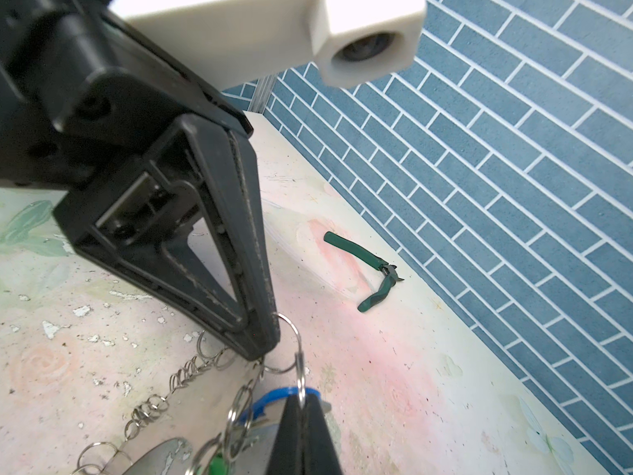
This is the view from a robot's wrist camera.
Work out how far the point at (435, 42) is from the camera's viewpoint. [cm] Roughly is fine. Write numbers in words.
fifty-seven centimetres
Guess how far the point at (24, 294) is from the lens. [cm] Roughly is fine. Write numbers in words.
twenty-one centimetres
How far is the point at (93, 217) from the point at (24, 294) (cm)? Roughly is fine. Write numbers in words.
twenty-one centimetres
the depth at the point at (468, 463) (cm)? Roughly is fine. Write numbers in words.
thirty-five centimetres
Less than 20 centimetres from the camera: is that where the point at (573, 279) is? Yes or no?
no
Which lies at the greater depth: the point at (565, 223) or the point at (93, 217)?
the point at (565, 223)
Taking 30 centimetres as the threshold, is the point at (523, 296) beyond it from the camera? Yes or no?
yes
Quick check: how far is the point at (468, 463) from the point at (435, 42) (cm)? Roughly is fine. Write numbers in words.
sixty-six centimetres
